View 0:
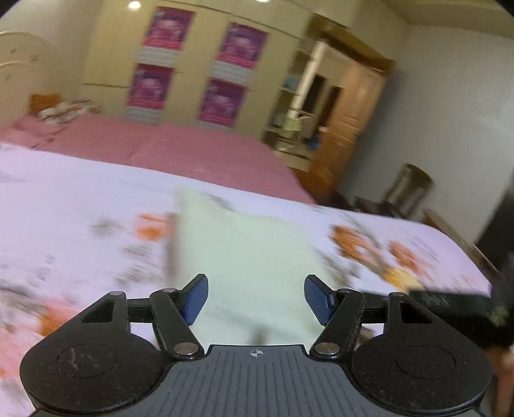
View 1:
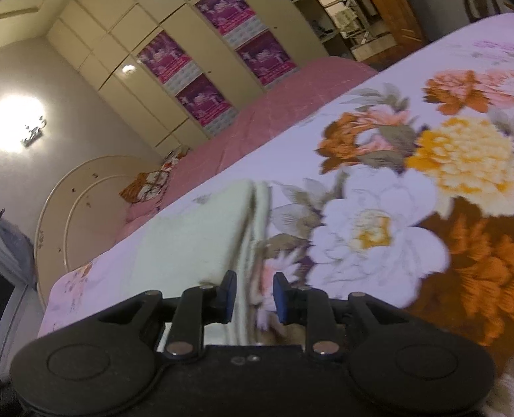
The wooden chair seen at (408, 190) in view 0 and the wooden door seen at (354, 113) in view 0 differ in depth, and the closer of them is the wooden chair.
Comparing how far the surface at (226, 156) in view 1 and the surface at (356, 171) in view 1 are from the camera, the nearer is the surface at (356, 171) in view 1.
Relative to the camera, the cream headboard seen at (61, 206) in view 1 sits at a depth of 1.26 meters.
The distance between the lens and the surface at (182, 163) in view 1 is 2.03 meters.
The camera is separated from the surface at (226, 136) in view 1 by 1.68 meters.
